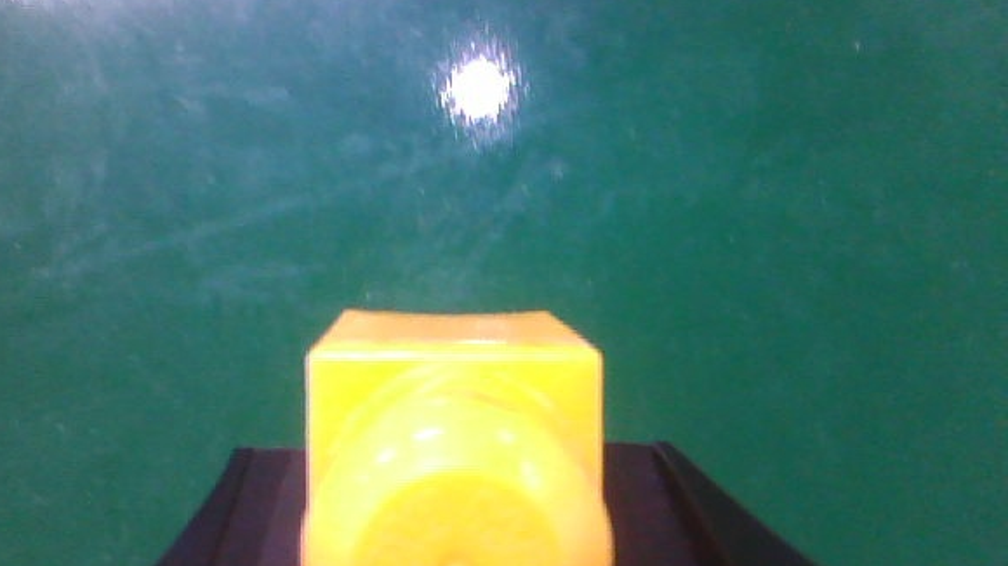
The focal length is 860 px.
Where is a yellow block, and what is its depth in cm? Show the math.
Pixel: (457, 561)
Opposite edges: (306, 518), (605, 518)
Size in pixels = 605 - 306 = 299 px
Actual size ~ 2.8 cm
Depth = focal length * actual size / size in pixels = 860 * 2.8 / 299 = 8.1 cm
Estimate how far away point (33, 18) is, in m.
0.249
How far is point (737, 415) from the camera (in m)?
0.235
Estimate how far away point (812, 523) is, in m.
0.232
